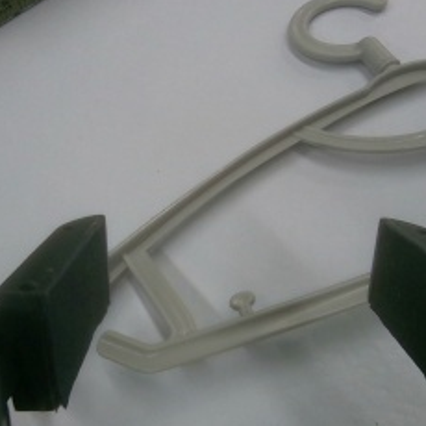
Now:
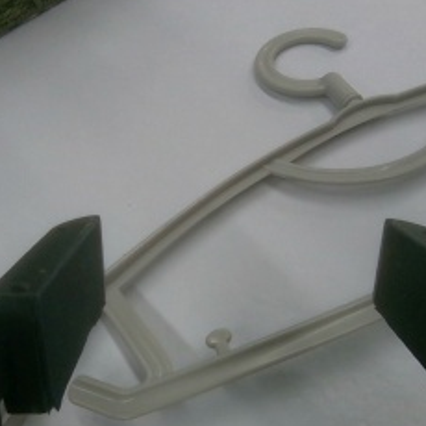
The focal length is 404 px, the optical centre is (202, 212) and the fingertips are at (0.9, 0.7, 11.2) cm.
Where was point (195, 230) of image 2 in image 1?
[222, 197]
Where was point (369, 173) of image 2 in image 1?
[403, 141]
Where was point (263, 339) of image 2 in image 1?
[284, 304]
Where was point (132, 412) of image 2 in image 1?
[157, 366]
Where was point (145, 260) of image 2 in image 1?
[171, 224]
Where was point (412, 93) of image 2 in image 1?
out of view
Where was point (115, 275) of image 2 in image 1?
[141, 238]
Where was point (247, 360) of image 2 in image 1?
[268, 322]
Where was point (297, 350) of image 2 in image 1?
[316, 316]
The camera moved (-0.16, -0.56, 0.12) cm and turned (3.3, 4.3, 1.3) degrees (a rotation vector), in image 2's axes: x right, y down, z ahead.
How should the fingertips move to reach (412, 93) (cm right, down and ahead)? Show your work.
Match in image 1: out of view, so can't triangulate
Depth by eye ≈ 21.9 cm
Right of the camera = (x - centre x) * depth / focal length = (412 - 202) * 21.9 / 404 = 11.4 cm
Down from the camera = (y - centre y) * depth / focal length = (93 - 212) * 21.9 / 404 = -6.5 cm
From the fingertips = (right, down, depth) - fingertips = (11.4, -6.5, 21.9) - (0.9, 0.7, 11.2) = (10.5, -7.2, 10.7) cm
Between the fingers? no
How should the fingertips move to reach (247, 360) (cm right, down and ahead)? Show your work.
Match in image 1: (268, 322)
Lens distortion: small
Without the rotation = (268, 322) rotated by (-3.3, -4.3, -1.3) degrees = (241, 345)
Disparity in y = 345 - 360 = -15 px
Pixels from centre = 345 - 212 = 133 px
Depth = (focal length * move down - pixels from centre * move ahead) / disparity = (404 * (-0.56) - 133 * 0.12) / (-15) = (-226.24 - 15.96) / (-15) = -242.2 / (-15) = 16.1 cm
Right of the camera = (x - centre x) * depth / focal length = (247 - 202) * 16.1 / 404 = 1.8 cm
Down from the camera = (y - centre y) * depth / focal length = (360 - 212) * 16.1 / 404 = 5.9 cm
From the fingertips = (right, down, depth) - fingertips = (1.8, 5.9, 16.1) - (0.9, 0.7, 11.2) = (0.9, 5.2, 4.9) cm
Between the fingers? no
